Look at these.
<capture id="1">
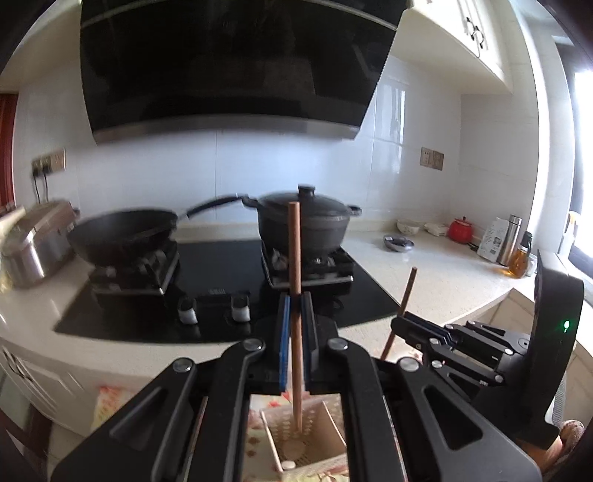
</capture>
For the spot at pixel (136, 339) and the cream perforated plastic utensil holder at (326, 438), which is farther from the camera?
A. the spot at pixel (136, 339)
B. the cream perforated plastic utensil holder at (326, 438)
A. the spot at pixel (136, 339)
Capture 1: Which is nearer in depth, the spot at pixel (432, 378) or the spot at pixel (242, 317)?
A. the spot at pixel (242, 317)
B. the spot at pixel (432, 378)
B. the spot at pixel (432, 378)
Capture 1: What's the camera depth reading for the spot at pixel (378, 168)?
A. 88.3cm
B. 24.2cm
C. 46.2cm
A. 88.3cm
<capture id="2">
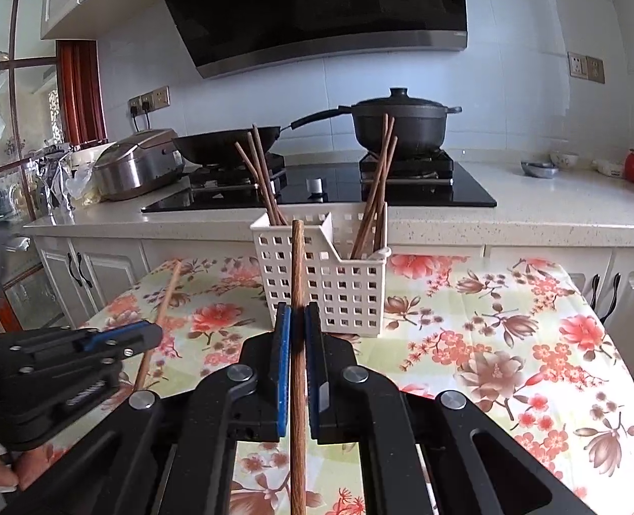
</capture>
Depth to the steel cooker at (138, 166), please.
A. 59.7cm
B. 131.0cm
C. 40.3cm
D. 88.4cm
D. 88.4cm
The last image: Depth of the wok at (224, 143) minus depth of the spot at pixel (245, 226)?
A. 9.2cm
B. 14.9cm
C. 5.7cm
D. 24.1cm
B. 14.9cm
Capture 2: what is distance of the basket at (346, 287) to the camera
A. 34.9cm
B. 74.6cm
A. 34.9cm
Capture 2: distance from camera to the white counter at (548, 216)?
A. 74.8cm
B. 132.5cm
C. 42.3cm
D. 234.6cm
C. 42.3cm
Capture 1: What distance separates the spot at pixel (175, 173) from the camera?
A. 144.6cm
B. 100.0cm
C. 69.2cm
C. 69.2cm
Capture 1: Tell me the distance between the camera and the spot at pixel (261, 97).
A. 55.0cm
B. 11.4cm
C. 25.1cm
A. 55.0cm
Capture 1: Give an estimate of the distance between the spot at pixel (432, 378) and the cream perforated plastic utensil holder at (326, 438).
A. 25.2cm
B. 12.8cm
A. 25.2cm
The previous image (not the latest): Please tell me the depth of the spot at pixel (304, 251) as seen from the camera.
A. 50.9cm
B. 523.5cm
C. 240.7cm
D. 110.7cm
A. 50.9cm
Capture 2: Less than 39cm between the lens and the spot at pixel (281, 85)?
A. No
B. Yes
A. No
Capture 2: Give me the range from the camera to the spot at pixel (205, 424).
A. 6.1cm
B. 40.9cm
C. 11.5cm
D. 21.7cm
A. 6.1cm
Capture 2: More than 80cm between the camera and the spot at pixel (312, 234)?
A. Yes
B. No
B. No
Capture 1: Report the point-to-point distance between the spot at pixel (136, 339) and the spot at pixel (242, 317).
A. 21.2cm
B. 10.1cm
A. 21.2cm
